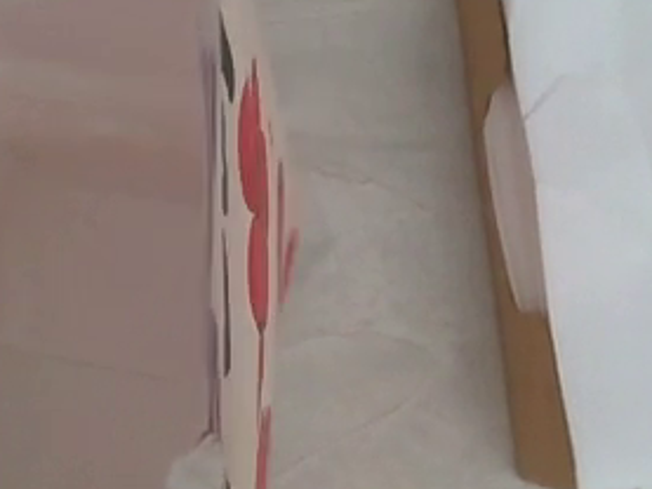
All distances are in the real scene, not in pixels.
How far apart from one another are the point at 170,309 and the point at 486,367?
124mm

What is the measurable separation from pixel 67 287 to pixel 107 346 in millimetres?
27

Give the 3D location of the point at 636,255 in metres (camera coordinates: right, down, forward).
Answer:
(0.101, 0.004, 0.316)

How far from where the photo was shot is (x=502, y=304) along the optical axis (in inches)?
14.11

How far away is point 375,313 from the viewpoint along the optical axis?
0.363m

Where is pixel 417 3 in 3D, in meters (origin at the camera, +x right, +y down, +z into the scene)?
(0.036, -0.097, 0.383)

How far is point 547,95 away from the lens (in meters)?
0.319

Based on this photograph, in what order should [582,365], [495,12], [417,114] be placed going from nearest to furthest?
[582,365]
[495,12]
[417,114]

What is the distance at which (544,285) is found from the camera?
12.26 inches

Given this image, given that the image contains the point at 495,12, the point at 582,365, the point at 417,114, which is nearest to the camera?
the point at 582,365

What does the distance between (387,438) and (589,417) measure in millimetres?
82

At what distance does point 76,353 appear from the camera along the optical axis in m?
0.339

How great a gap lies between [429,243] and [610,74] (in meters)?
0.091

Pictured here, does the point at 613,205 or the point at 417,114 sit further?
the point at 417,114

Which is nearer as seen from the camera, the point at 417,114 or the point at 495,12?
the point at 495,12

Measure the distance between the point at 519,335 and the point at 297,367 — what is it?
8.2 cm

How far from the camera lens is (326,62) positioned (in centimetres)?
37.5

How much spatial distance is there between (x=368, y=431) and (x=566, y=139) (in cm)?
12.9

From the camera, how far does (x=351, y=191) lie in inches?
14.50

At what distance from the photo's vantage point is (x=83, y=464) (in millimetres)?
334

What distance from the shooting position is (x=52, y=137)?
1.115 ft

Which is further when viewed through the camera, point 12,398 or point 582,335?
point 12,398

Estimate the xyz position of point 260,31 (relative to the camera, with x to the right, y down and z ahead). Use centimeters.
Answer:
(-2.7, -8.5, 37.3)
